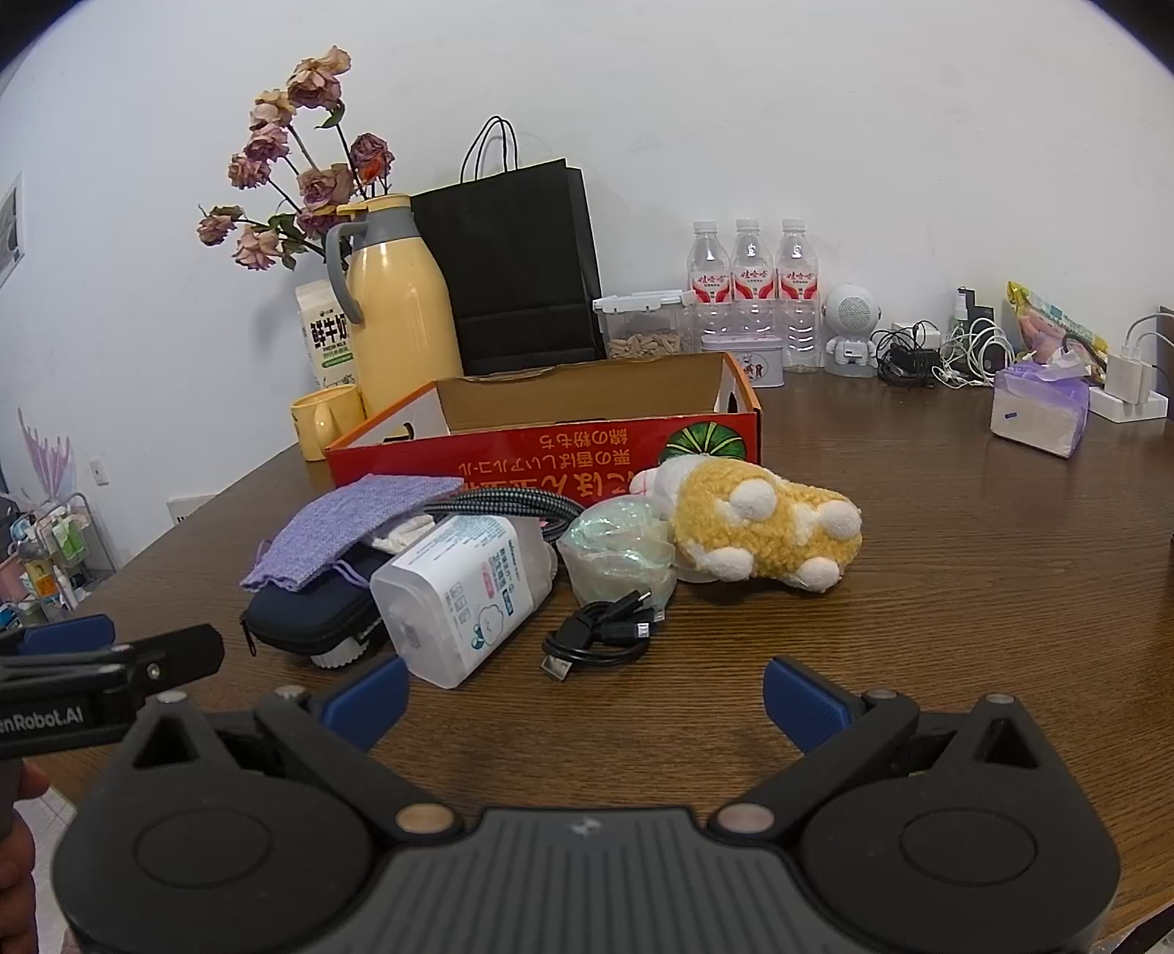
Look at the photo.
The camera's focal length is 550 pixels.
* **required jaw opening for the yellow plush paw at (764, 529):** 2.3 inches.
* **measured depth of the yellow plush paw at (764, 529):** 9.9 inches.
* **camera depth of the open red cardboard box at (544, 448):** 14.5 inches.
